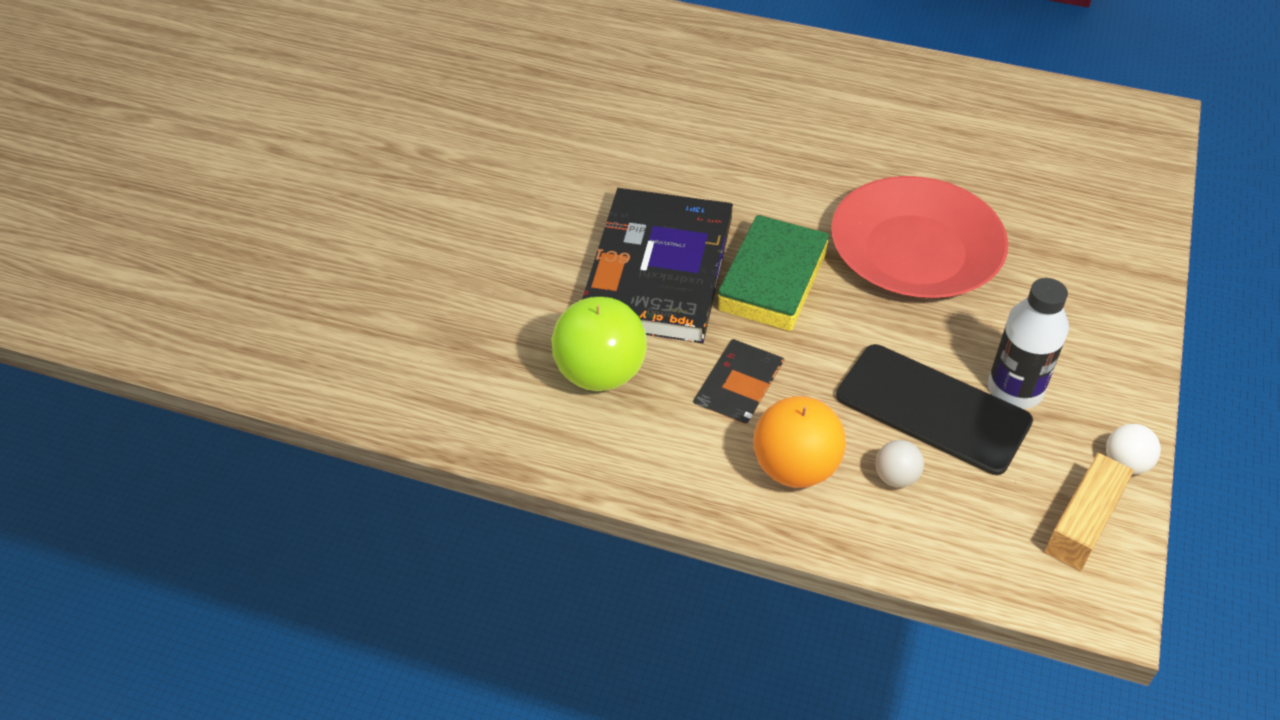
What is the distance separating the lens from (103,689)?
5.430 ft

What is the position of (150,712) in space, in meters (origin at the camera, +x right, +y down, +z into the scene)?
(-0.619, 0.446, 1.635)

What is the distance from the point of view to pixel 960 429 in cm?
111.9

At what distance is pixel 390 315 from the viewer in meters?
1.217

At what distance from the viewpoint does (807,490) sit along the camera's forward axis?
1.087 meters

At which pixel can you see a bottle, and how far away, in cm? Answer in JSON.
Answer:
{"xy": [1030, 345], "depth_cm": 108.4}

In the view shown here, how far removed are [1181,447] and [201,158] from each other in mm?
1419

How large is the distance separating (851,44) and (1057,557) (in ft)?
2.302

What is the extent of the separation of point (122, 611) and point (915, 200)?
1.170m

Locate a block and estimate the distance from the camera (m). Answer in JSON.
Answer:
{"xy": [1089, 511], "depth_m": 1.031}

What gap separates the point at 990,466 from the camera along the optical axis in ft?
3.587

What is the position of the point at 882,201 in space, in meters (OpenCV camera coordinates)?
(0.245, -0.160, 1.303)

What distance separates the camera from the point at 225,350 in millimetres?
1188

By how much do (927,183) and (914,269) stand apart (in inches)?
4.29

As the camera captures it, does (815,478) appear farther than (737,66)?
No

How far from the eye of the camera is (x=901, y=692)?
65.10 inches

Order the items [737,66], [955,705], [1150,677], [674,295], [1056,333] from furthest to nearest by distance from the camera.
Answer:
[955,705] > [737,66] > [674,295] > [1056,333] > [1150,677]

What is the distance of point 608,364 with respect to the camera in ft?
3.628

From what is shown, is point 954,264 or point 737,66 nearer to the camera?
point 954,264
